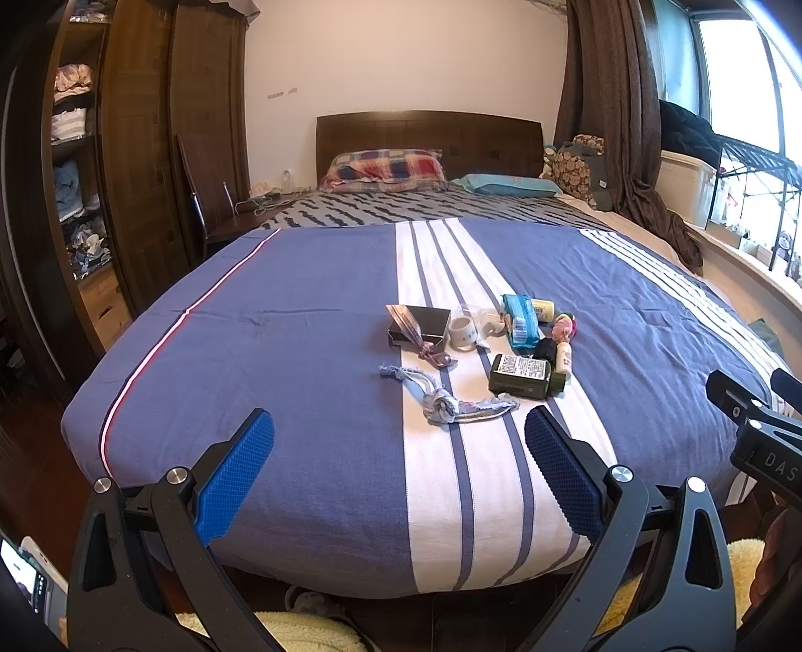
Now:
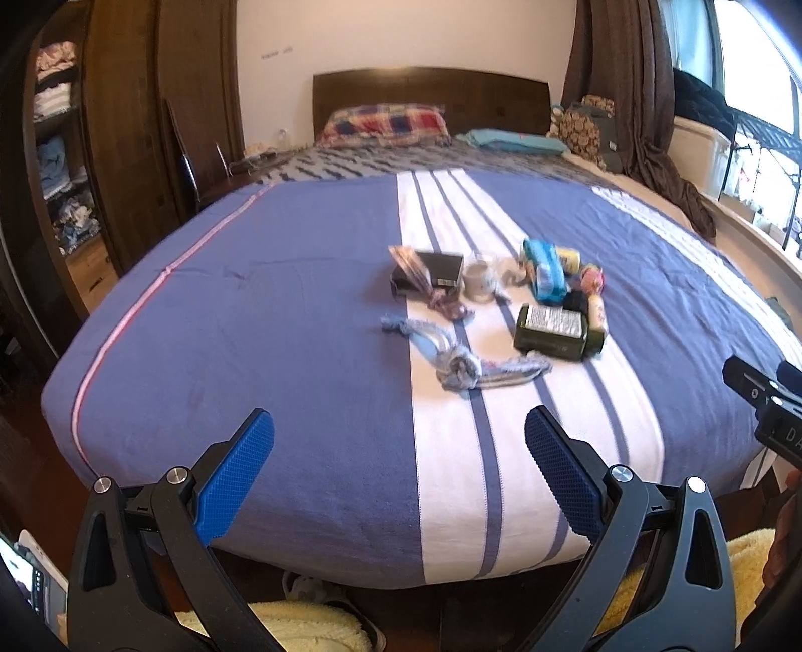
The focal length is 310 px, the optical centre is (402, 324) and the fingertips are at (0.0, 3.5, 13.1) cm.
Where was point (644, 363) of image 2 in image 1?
[605, 399]
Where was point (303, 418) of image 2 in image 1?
[316, 445]
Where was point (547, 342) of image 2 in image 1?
[515, 385]
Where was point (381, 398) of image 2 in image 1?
[379, 430]
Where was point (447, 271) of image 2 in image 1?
[436, 325]
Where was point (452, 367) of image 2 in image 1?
[435, 406]
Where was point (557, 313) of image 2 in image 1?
[525, 360]
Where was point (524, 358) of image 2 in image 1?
[496, 398]
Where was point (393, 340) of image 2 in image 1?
[389, 384]
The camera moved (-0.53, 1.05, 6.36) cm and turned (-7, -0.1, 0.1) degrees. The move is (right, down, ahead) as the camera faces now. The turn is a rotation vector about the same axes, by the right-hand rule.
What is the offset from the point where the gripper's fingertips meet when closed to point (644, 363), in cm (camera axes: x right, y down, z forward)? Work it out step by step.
In image 1: (605, 399)
Lens distortion: too large to triangulate
Depth ≈ 22.9 cm
Right of the camera ≈ 23.3 cm
Down from the camera ≈ 3.8 cm
Offset = (right, down, depth) − fingertips = (23.3, 3.8, 22.9) − (0.0, 3.5, 13.1) = (23.3, 0.3, 9.8) cm
Would the fingertips close on that exact spot? no
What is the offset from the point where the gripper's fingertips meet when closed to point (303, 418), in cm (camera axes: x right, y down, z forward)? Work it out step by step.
In image 1: (316, 445)
Lens distortion: too large to triangulate
Depth ≈ 21.5 cm
Right of the camera ≈ -7.4 cm
Down from the camera ≈ 7.0 cm
Offset = (right, down, depth) − fingertips = (-7.4, 7.0, 21.5) − (0.0, 3.5, 13.1) = (-7.4, 3.5, 8.4) cm
Would the fingertips close on that exact spot? no
